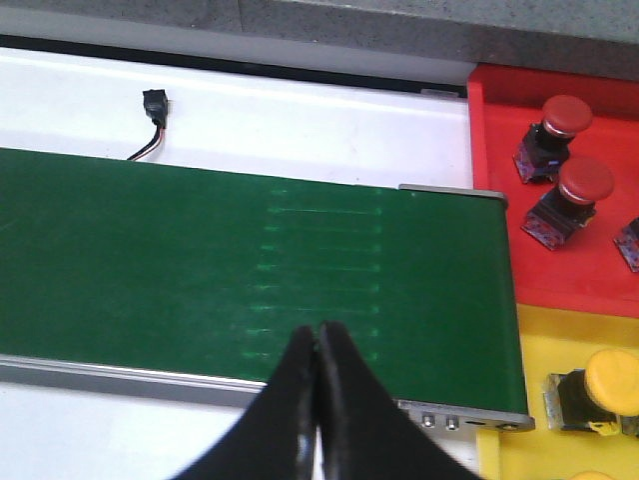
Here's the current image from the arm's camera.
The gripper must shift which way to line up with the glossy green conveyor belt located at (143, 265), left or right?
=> Left, I think.
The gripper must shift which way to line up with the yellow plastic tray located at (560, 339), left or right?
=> Right, I think.
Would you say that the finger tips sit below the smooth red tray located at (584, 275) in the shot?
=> Yes.
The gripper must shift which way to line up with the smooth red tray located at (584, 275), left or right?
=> Right, I think.
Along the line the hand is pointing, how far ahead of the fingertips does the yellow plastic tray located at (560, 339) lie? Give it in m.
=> Roughly 0.220 m.
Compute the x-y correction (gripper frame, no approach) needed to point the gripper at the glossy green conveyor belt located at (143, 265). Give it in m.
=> It's 0.116 m to the left and 0.063 m down.
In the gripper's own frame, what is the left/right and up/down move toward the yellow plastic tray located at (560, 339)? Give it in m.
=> The in-plane displacement from the gripper axis to the yellow plastic tray located at (560, 339) amounts to 0.177 m to the right and 0.136 m down.
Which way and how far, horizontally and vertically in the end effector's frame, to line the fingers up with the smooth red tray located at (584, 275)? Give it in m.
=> The in-plane displacement from the gripper axis to the smooth red tray located at (584, 275) amounts to 0.211 m to the right and 0.104 m down.
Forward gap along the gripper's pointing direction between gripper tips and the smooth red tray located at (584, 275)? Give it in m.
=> Estimated 0.264 m.
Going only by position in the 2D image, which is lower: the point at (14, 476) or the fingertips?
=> The point at (14, 476) is lower in the 2D image.
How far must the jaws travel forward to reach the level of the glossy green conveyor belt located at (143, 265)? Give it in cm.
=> 19.1 cm along the approach axis.
